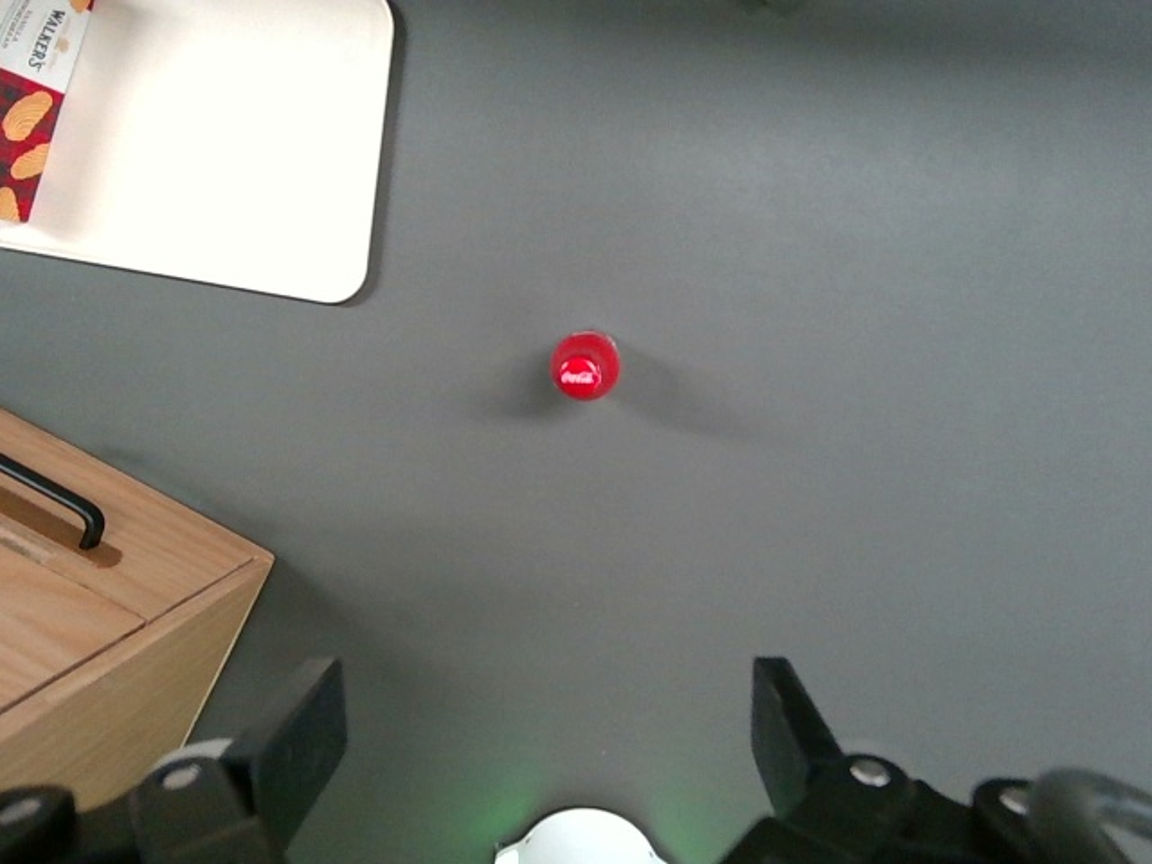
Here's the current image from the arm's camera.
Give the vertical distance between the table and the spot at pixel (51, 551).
12.0 centimetres
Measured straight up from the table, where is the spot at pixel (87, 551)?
10.3 centimetres
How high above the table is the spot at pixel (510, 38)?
0.0 centimetres
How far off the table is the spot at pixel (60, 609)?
16.5 centimetres
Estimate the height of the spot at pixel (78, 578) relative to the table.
13.1 centimetres
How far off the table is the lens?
62.9 centimetres
